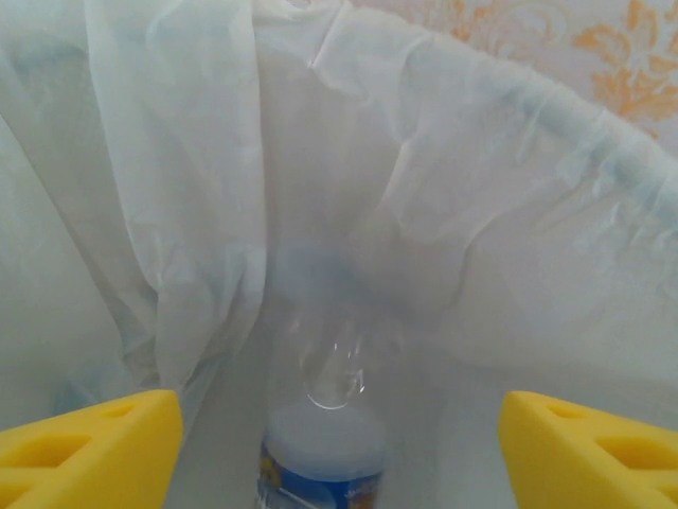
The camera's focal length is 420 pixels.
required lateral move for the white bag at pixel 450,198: right
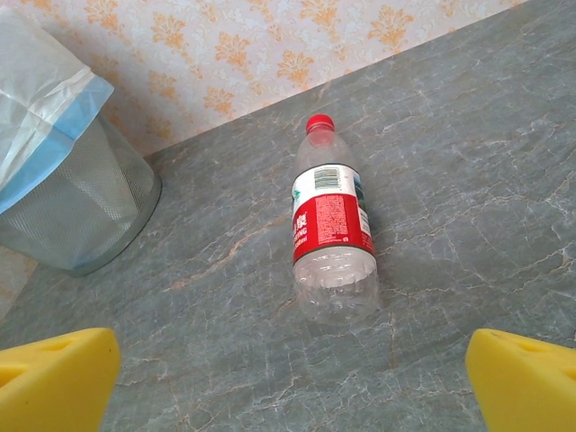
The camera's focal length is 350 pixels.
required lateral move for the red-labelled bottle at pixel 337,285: right
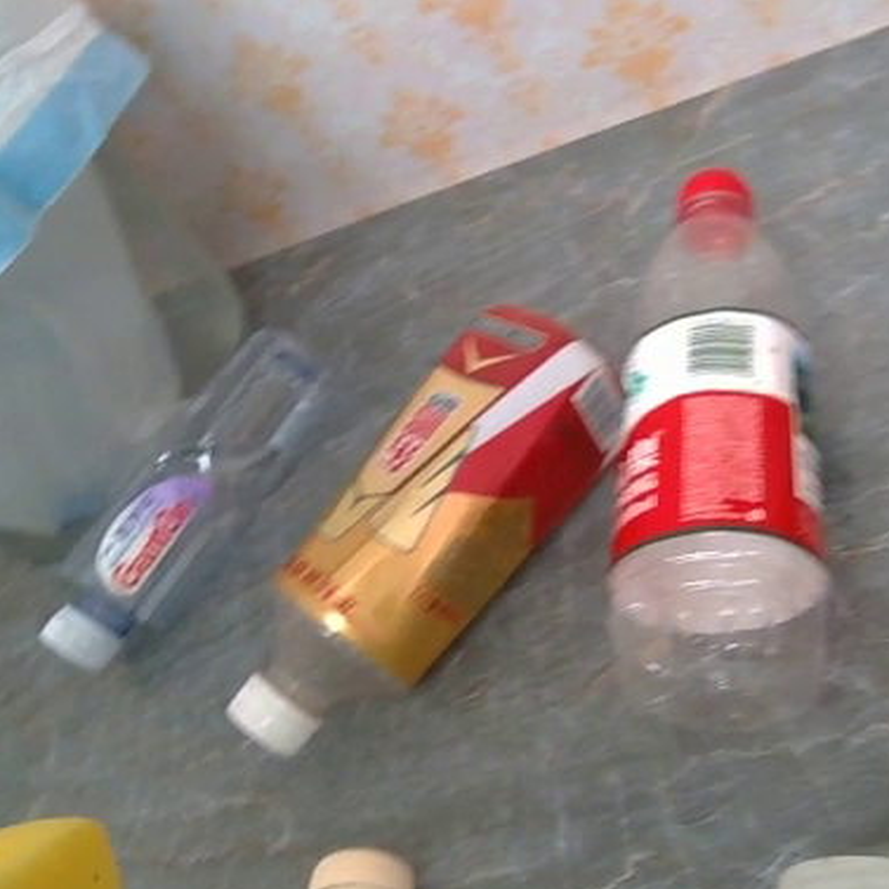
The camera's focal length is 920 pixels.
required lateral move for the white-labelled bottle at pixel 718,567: right
